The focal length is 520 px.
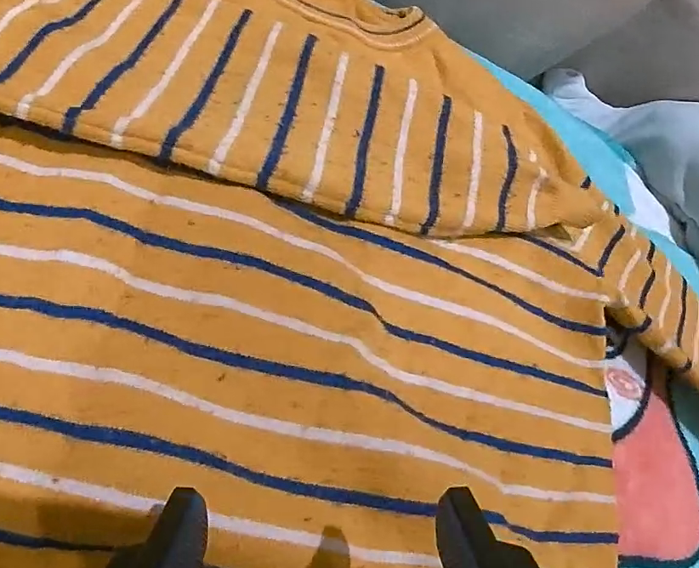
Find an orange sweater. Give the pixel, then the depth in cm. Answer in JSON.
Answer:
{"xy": [173, 333], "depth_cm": 17.3}

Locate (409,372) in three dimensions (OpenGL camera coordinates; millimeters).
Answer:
(25, -36, -212)

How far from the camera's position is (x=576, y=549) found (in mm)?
195

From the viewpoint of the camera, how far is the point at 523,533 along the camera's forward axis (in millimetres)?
194

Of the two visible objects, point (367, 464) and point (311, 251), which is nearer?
point (367, 464)

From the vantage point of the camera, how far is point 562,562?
0.188m

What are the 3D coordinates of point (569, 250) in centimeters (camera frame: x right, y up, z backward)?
(13.2, 2.3, -29.7)

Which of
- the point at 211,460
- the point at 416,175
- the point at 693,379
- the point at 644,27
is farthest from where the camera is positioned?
the point at 644,27

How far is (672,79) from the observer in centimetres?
43.2

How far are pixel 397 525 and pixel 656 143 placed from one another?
437mm

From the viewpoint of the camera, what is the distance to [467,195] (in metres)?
0.264

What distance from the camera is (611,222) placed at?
0.323 m

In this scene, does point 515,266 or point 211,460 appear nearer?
point 211,460

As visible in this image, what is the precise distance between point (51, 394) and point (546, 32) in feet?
1.545

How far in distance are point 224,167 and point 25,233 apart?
0.086 metres

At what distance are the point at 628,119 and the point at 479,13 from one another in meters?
0.183

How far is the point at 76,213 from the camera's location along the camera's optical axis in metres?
0.180

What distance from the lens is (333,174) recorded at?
233 mm
